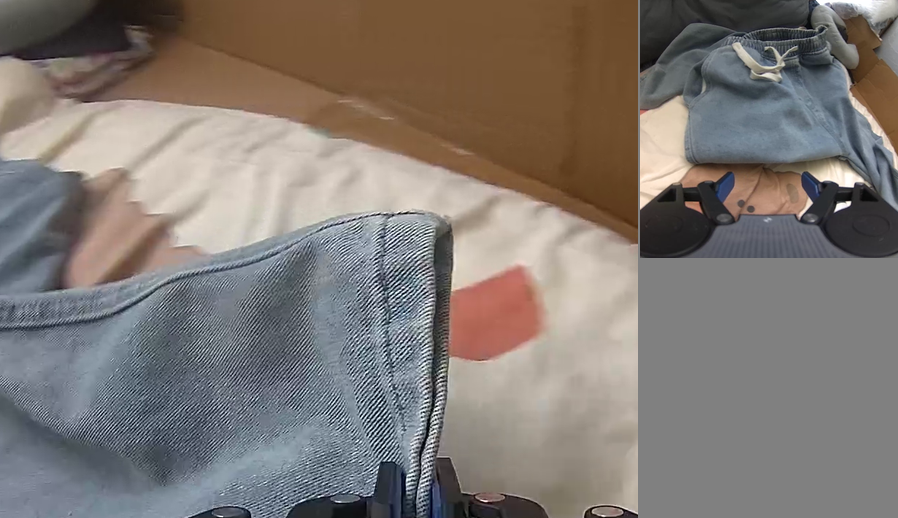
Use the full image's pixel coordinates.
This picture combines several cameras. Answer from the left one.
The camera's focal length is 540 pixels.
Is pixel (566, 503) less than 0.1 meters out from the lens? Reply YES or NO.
NO
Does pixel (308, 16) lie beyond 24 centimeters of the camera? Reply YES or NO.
YES
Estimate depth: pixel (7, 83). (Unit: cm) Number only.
48.4
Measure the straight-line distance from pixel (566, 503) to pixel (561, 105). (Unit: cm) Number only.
22.6
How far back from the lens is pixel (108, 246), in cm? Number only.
33.5
